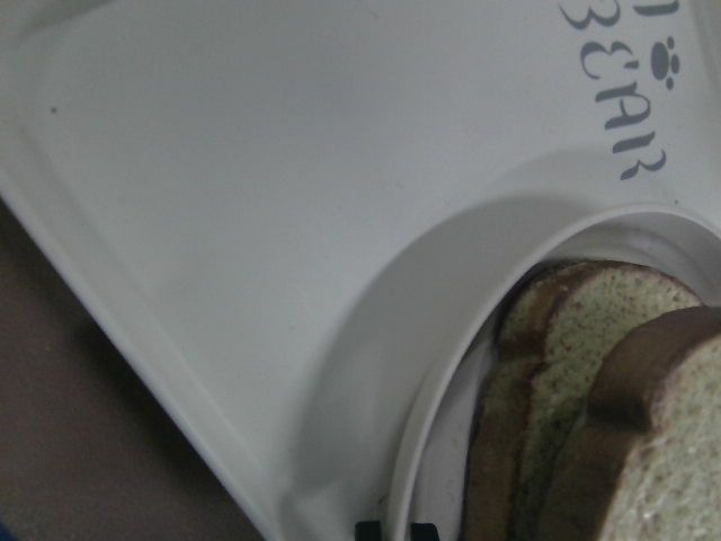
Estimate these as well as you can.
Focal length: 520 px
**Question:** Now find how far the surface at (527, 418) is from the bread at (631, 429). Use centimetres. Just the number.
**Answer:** 2.9

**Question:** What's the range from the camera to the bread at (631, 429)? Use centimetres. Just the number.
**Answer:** 12.7

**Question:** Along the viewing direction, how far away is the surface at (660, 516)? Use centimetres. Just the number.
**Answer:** 12.9

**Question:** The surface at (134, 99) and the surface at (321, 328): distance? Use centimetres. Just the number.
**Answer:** 7.5

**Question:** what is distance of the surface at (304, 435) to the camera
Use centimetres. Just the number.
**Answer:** 14.9

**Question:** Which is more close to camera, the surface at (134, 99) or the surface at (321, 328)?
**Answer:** surface at (134, 99)

